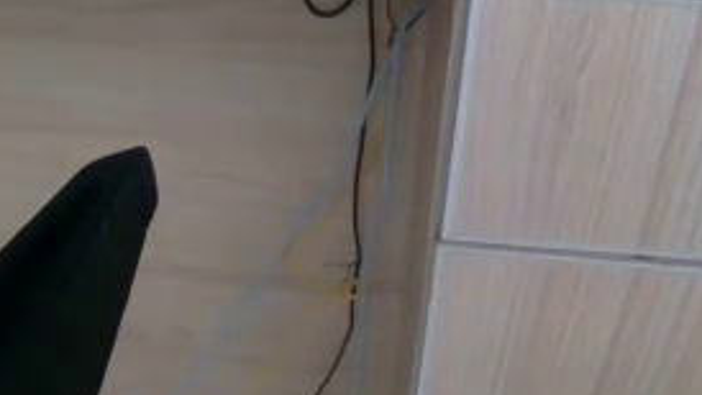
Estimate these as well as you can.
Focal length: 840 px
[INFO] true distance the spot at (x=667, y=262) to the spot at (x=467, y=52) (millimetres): 152
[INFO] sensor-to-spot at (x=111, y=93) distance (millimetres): 878
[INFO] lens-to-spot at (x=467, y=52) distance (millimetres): 347
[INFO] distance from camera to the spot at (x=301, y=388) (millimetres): 1098
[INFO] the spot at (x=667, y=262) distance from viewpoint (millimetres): 402
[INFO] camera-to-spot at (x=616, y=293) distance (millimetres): 407
